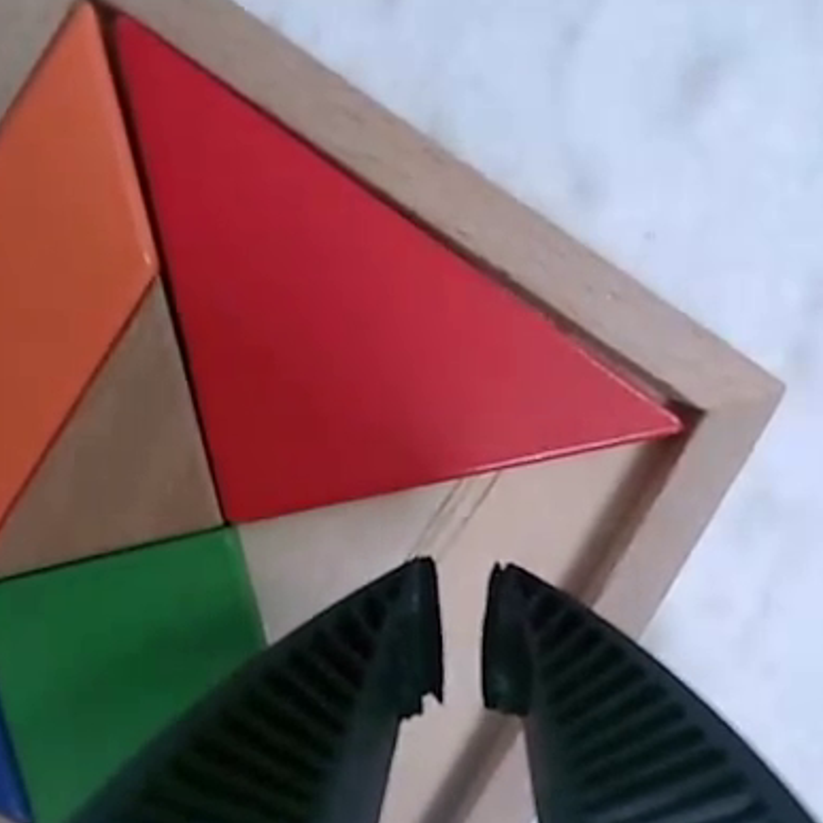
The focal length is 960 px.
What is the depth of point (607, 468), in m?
0.150
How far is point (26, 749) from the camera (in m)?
0.131
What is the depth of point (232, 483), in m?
0.133
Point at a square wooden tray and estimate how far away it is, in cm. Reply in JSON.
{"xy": [607, 524], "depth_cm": 15.0}
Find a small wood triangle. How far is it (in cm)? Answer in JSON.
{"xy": [122, 481], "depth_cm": 13.1}
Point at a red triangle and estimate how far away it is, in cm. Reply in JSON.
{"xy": [362, 364], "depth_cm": 13.5}
